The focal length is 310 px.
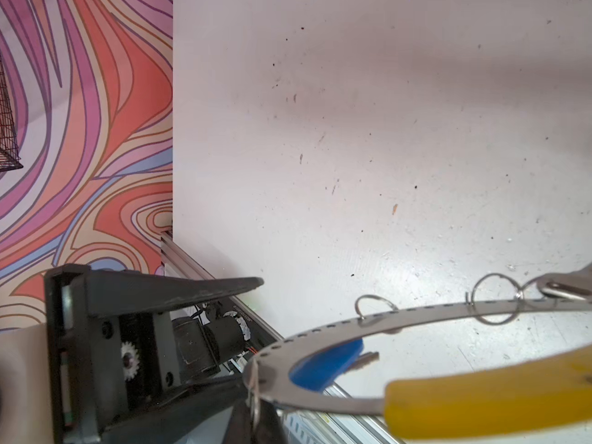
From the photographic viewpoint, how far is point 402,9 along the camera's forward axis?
0.28 meters

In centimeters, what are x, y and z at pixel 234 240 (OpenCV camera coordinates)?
(-10.2, 2.9, 48.6)

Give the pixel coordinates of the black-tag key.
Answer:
(587, 291)

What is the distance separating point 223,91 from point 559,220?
1.311ft

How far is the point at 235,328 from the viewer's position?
0.46 meters

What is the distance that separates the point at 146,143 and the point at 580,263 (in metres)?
0.63

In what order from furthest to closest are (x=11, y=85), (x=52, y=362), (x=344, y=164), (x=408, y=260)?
(x=11, y=85) → (x=344, y=164) → (x=408, y=260) → (x=52, y=362)

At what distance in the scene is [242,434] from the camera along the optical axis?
7.2 centimetres

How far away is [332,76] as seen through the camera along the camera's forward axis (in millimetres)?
333

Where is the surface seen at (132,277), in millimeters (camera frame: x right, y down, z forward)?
(-77, 25, 133)

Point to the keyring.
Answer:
(422, 312)

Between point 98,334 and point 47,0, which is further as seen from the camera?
point 47,0

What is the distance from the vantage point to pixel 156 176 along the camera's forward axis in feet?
2.04

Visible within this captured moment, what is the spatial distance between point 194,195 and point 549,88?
0.47m

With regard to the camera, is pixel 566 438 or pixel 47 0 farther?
pixel 47 0

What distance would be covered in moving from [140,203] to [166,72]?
250 mm

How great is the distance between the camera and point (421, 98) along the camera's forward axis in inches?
11.06

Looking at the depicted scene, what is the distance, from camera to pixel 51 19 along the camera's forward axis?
0.43 m

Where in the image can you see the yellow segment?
(540, 389)

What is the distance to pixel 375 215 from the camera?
12.65 inches
